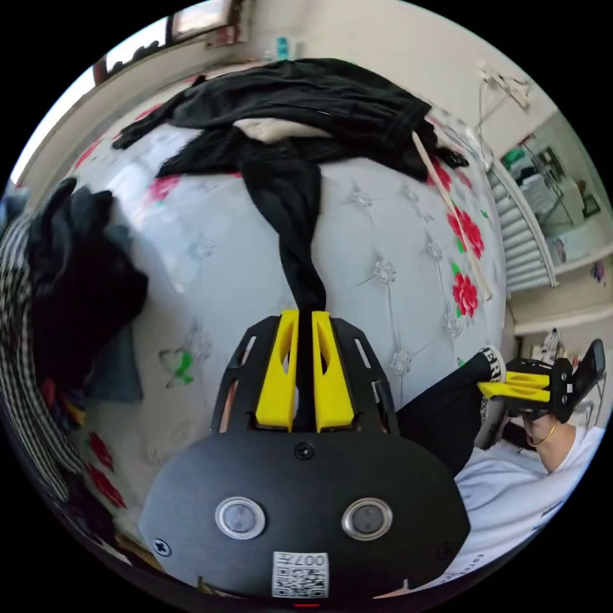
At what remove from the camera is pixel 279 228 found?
0.17m

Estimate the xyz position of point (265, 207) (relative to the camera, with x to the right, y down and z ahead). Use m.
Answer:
(-0.047, -0.113, 0.172)

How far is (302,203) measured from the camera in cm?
17.6

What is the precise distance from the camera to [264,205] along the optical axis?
17.3cm

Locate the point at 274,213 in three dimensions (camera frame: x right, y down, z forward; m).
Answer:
(-0.036, -0.102, 0.169)

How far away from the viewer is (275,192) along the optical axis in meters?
0.18

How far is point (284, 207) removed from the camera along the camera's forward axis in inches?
6.75

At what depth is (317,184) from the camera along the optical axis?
190 millimetres

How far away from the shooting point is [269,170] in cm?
18.6

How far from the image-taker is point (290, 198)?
17.8cm

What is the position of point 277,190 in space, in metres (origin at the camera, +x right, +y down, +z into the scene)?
(-0.036, -0.141, 0.181)

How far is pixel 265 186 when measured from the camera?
180mm
